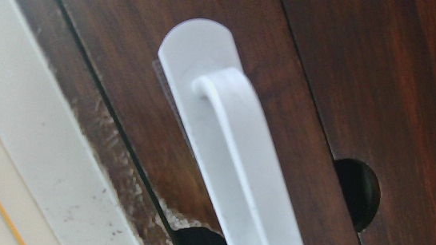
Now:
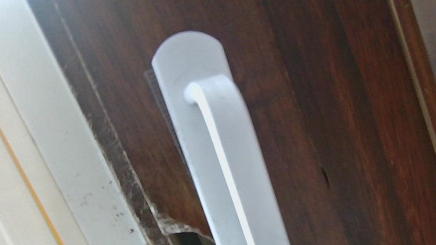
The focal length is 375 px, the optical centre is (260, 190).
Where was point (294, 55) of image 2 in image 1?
[348, 25]
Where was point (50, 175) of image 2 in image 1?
[21, 182]
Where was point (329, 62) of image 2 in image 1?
[391, 36]
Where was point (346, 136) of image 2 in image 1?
[404, 133]
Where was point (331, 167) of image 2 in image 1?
[384, 172]
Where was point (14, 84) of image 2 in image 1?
out of view
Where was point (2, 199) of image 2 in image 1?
out of view
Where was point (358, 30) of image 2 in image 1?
out of view
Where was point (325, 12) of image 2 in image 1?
out of view
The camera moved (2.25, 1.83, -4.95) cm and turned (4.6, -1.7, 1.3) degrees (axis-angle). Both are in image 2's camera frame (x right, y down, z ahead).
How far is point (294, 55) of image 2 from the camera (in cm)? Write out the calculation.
Match in image 1: (348, 25)
Lens distortion: small
Without the rotation = (348, 25) rotated by (-4.6, 1.7, -1.3) degrees = (354, 57)
Disparity in x = 354 − 294 = 60 px
Pixels from centre = 354 − 260 = 94 px
Depth = (focal length × move right − pixels from centre × move ahead) ÷ disparity = (375 × 2.25 − 94 × (-4.95)) ÷ 60 = (843.75 − (-465.3)) ÷ 60 = 1309.05 ÷ 60 = 21.8 cm
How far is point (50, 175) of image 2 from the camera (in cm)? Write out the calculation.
Match in image 1: (21, 182)
Lens distortion: small
Without the rotation = (21, 182) rotated by (-4.6, 1.7, -1.3) degrees = (36, 217)
Disparity in y = 217 − 175 = 42 px
Pixels from centre = 217 − 190 = 27 px
Depth = (focal length × move down − pixels from centre × move ahead) ÷ disparity = (375 × 1.83 − 27 × (-4.95)) ÷ 42 = (686.25 − (-133.65)) ÷ 42 = 819.9 ÷ 42 = 19.5 cm
